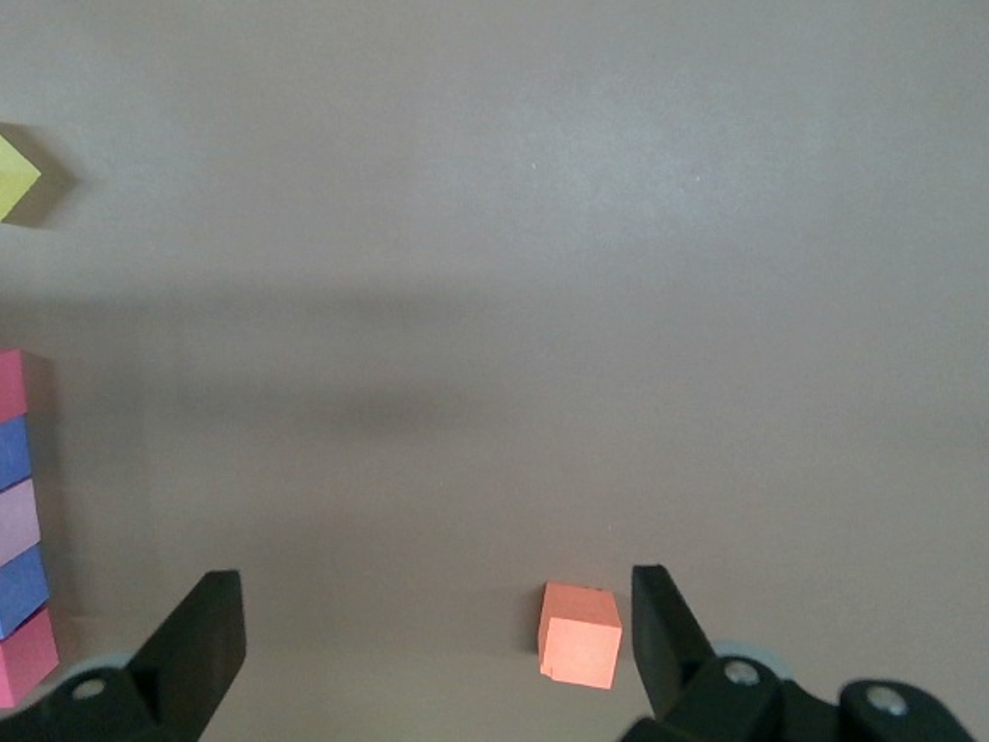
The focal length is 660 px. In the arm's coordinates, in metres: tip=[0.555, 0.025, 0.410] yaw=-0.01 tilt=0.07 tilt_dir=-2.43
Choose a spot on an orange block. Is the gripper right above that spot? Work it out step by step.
Orange block: at (578, 618)
Going straight down, the gripper lands at: (489, 328)
Offset right in the picture ≈ 0.075 m
Offset up in the picture ≈ -0.244 m
Picture right, in the arm's axes = (cos(yaw), sin(yaw)) = (cos(-0.01), sin(-0.01)) = (1.000, -0.010)
Picture up, in the arm's axes = (-sin(yaw), cos(yaw)) = (0.010, 1.000)
Move = offset right × picture right + offset up × picture up = 0.075 × (1.000, -0.010) + (-0.244) × (0.010, 1.000) = (0.073, -0.245) m
Goal = tip + move = (0.555, 0.025) + (0.073, -0.245) = (0.628, -0.220) m
Distance to move = √(0.073² + (-0.245)²) = 0.256 m
Lined up (within 0.02 m)? 0.256 ≥ 0.02, so no
